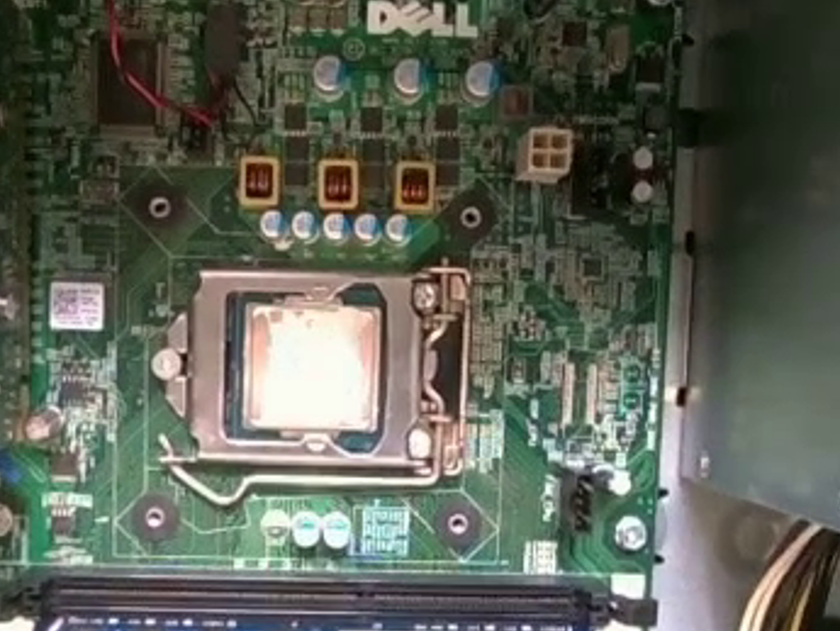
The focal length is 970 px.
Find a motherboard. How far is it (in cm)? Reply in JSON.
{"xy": [166, 247], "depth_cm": 23.2}
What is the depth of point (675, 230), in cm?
24.1
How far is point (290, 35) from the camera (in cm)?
22.9
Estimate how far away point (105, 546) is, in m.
0.239
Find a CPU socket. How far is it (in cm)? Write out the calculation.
Pixel: (312, 376)
Edges: (166, 386), (463, 383)
Size in pixels = sqrt((463 - 166)**2 + (386 - 383)**2) = 297 px
Actual size ~ 7.2 cm
Depth = focal length * actual size / size in pixels = 970 * 7.2 / 297 = 23.5 cm
